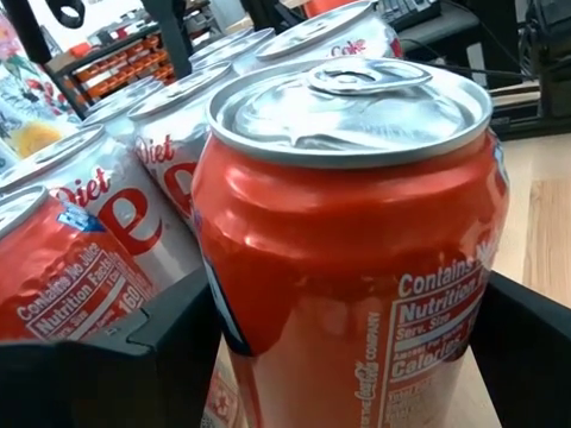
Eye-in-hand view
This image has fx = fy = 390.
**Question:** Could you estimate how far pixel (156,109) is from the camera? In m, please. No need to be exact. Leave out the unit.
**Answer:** 0.16

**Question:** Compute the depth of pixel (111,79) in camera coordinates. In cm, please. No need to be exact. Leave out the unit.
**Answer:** 312

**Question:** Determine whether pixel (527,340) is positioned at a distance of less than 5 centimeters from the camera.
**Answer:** no

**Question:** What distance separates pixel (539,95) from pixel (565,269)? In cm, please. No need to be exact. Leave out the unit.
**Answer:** 31

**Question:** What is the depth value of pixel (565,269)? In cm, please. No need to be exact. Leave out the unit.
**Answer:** 32

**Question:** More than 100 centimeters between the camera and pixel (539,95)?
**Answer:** no

